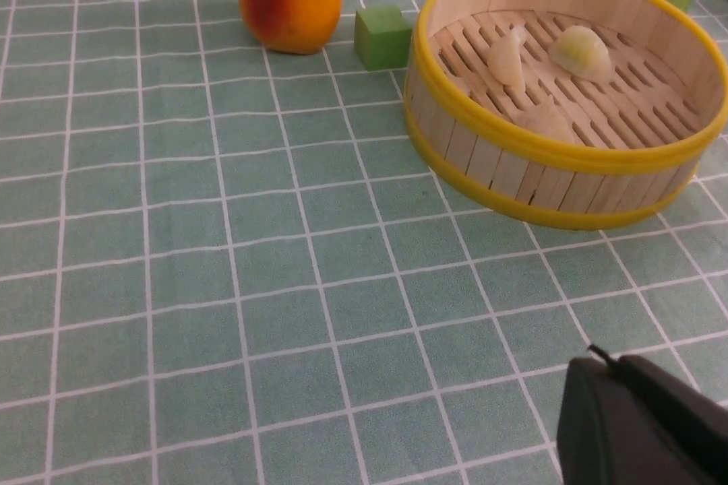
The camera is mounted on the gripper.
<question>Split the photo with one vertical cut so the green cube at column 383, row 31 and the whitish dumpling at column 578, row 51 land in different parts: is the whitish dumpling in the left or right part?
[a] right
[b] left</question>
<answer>[a] right</answer>
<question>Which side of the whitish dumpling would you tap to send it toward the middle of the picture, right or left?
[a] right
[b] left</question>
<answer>[a] right</answer>
